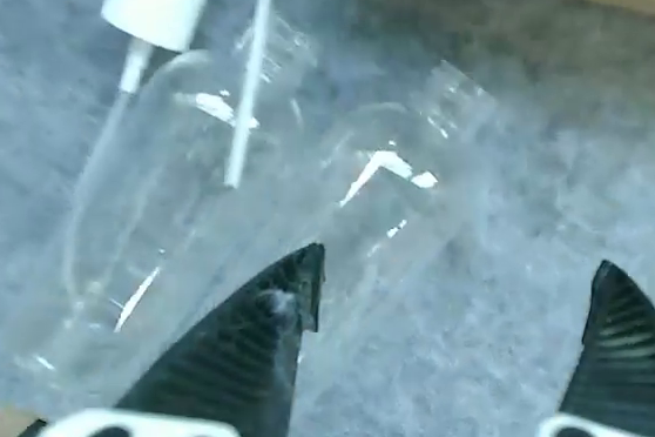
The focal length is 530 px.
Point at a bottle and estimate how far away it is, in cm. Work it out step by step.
Location: (136, 250)
Endpoints: (97, 157), (225, 247)
Size in pixels = √((225 − 97)² + (247 − 157)²) = 156 px
True size ≈ 4.8 cm
Distance from the camera = focal length × true size ÷ size in pixels = 530 × 4.8 ÷ 156 = 16.3 cm
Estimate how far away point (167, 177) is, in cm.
16.2
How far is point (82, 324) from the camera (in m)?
0.176
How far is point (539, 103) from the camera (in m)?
0.147
